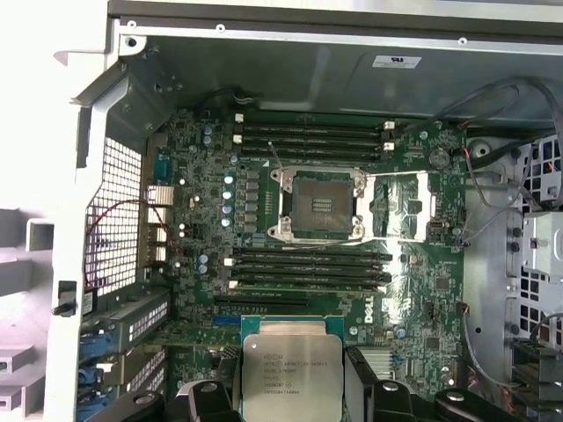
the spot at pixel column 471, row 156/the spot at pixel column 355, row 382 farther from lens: the spot at pixel column 471, row 156
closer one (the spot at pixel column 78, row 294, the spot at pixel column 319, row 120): the spot at pixel column 78, row 294
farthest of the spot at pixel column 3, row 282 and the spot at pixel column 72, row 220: the spot at pixel column 3, row 282
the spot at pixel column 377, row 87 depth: 11.1 inches
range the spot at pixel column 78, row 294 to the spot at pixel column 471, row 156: 14.5 inches
